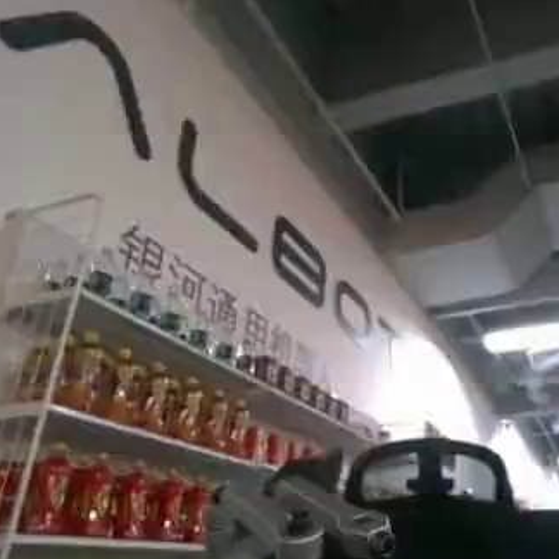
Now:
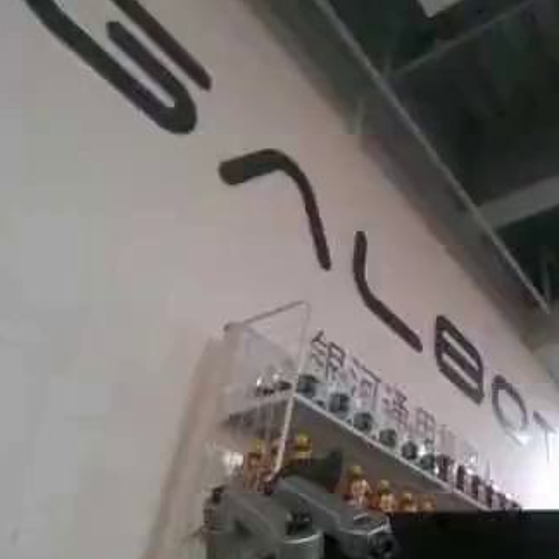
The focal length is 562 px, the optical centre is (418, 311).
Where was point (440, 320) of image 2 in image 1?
[281, 221]
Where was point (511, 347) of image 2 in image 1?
[359, 253]
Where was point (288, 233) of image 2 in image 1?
[96, 110]
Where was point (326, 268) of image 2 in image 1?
[146, 157]
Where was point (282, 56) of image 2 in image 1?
out of view
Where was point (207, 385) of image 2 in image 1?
out of view
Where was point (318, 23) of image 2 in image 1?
out of view
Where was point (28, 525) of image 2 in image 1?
out of view
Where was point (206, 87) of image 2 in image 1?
out of view
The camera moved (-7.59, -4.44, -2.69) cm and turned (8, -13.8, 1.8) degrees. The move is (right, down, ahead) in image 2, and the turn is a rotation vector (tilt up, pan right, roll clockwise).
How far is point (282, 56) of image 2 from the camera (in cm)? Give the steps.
Same point in image 1: out of view, so can't triangulate
Depth by eye ~ 173.7 cm
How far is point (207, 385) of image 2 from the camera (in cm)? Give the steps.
Same point in image 1: out of view, so can't triangulate
Depth by eye ~ 114.9 cm
